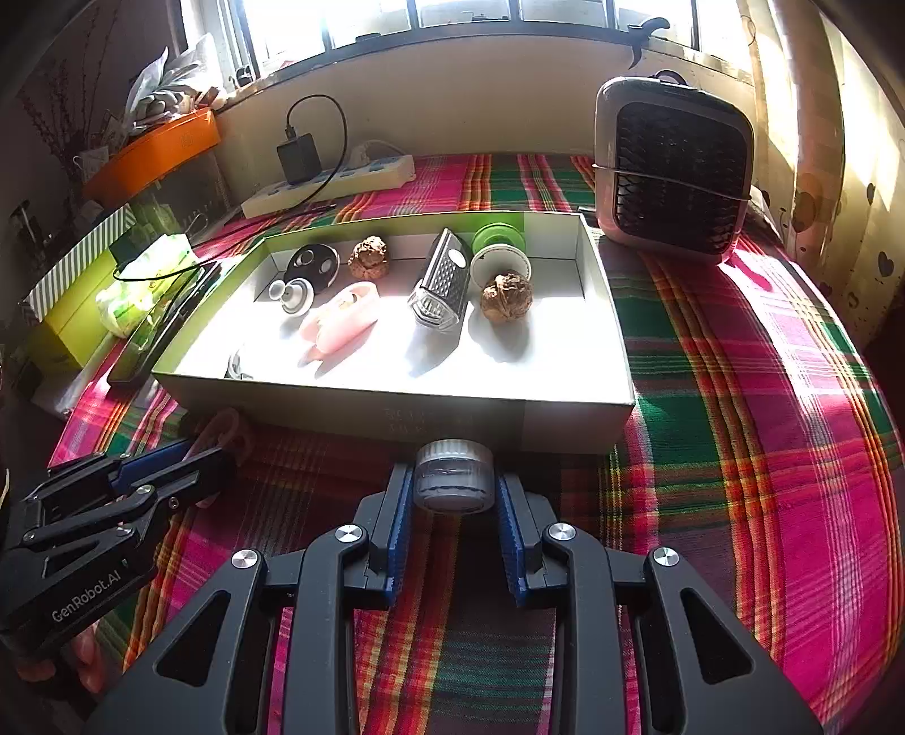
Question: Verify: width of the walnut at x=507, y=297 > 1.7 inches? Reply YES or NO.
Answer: NO.

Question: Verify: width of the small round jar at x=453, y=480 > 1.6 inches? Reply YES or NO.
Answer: NO.

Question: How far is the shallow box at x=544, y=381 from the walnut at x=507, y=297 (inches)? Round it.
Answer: 2

